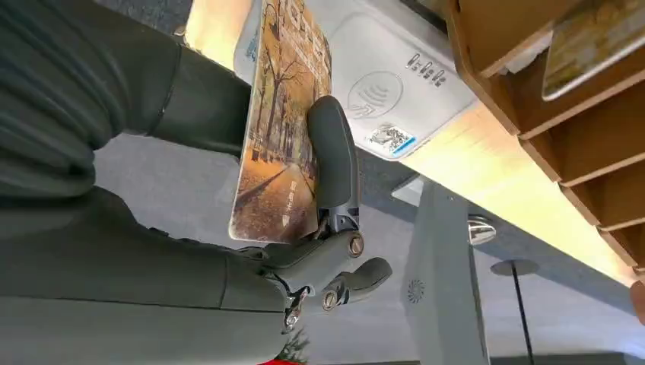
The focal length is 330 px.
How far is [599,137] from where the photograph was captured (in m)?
0.116

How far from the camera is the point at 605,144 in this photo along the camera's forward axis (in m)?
0.112

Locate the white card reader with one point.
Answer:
[396,84]
